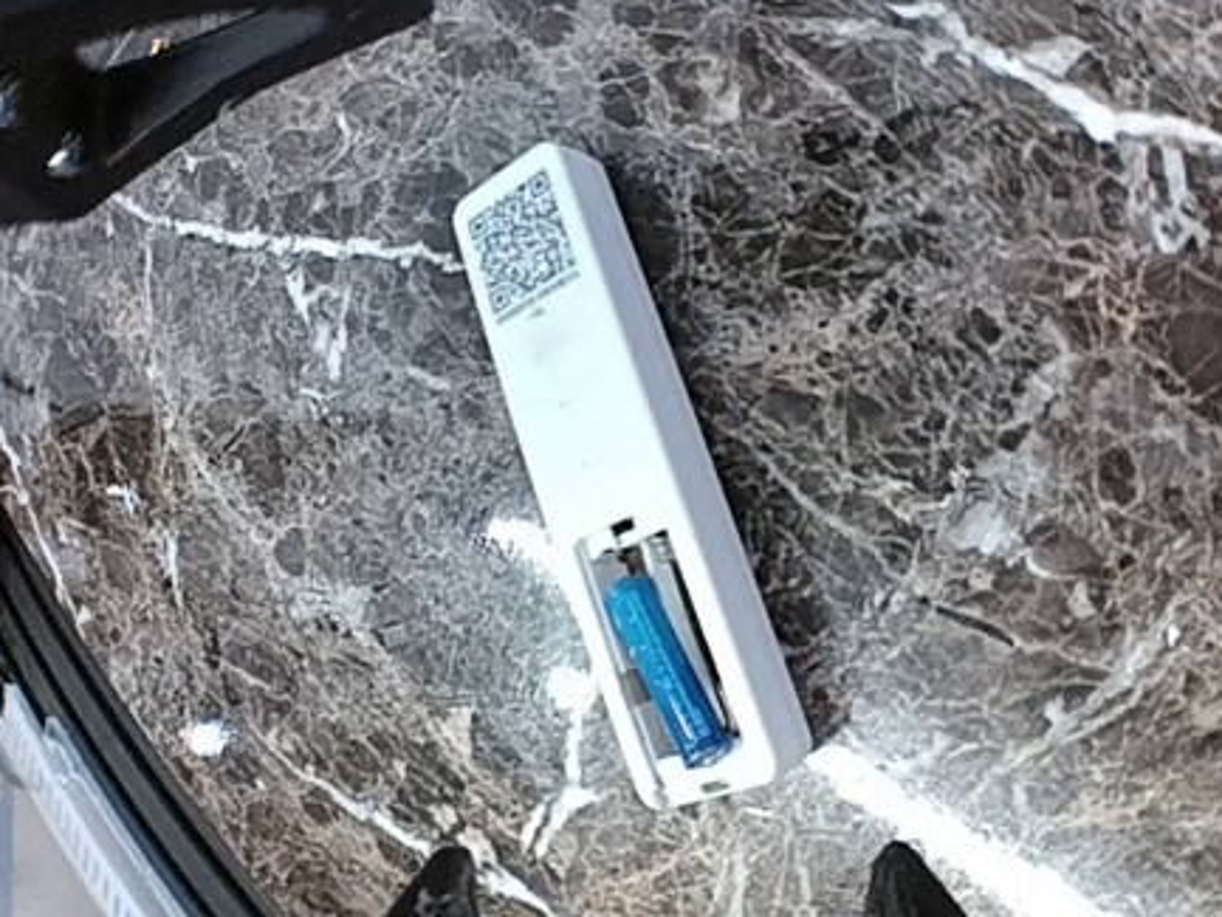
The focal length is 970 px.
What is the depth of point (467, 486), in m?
0.25
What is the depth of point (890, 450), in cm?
19.2
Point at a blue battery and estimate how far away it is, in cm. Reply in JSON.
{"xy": [633, 602], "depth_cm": 19.7}
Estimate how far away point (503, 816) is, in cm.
24.1
